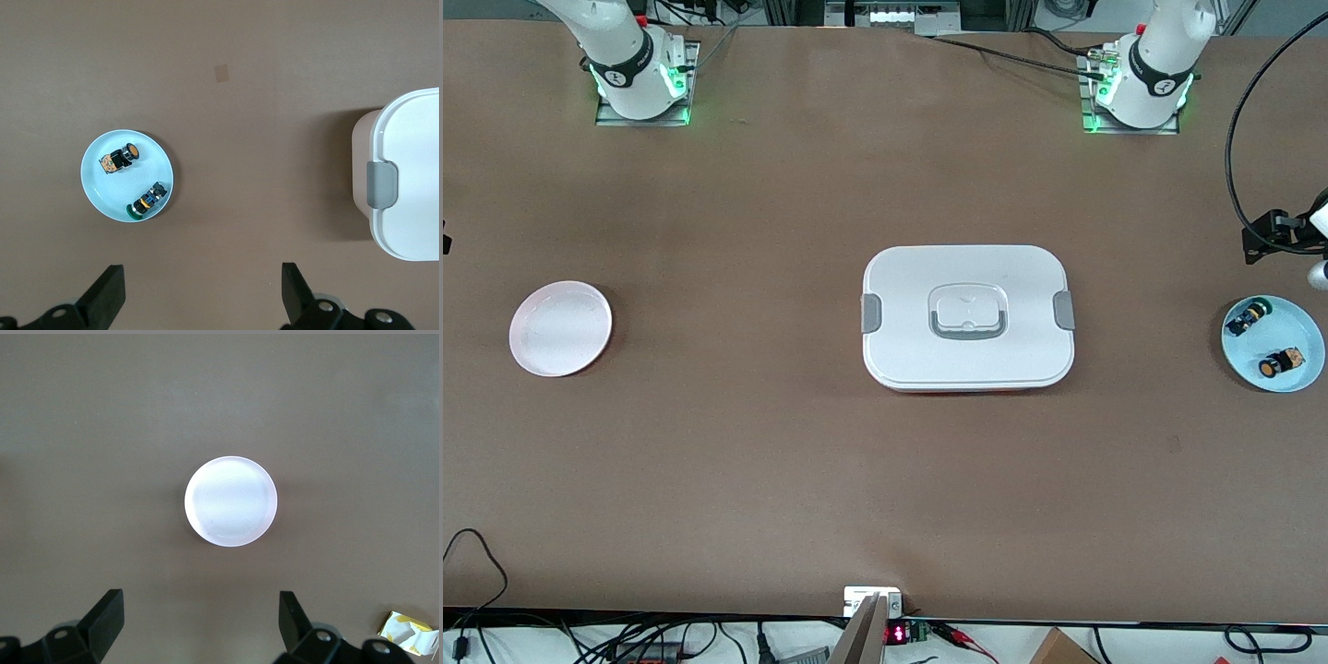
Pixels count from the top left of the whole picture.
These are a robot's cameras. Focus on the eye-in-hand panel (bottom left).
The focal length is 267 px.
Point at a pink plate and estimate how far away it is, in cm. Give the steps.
Pixel: (231, 500)
Opposite edges: (184, 500), (277, 500)
Size in pixels = 277 - 184 = 93 px
True size ≈ 18.6 cm
Depth = focal length × true size / size in pixels = 267 × 18.6 / 93 = 53.4 cm
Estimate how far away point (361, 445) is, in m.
0.526
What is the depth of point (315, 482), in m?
0.541
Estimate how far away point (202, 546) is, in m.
0.566
